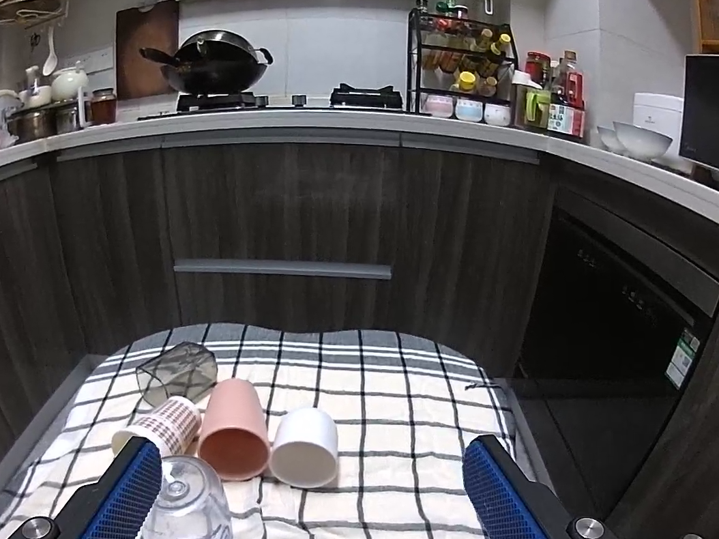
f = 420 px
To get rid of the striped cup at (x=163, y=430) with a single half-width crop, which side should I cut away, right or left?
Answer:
left
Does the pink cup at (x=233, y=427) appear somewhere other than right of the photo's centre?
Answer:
yes
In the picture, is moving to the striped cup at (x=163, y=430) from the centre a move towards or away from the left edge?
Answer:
towards
